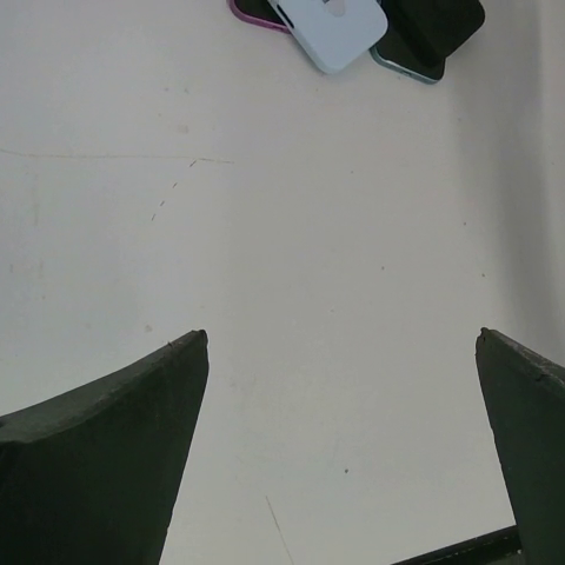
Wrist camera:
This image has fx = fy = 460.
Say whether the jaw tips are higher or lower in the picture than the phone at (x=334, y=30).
lower

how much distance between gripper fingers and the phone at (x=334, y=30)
0.28 m

